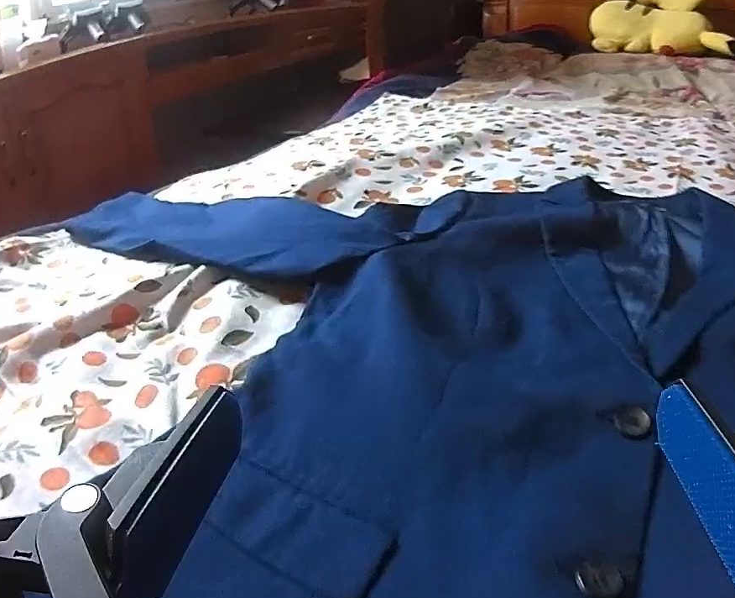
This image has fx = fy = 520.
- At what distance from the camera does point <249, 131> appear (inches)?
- ~56 inches
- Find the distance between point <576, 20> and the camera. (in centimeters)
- ~150 centimeters
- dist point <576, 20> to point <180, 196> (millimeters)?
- ~1510 millimeters
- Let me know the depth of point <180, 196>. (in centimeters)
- ~70 centimeters
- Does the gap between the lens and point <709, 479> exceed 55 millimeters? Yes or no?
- Yes
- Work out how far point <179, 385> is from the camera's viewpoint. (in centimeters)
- ~35 centimeters
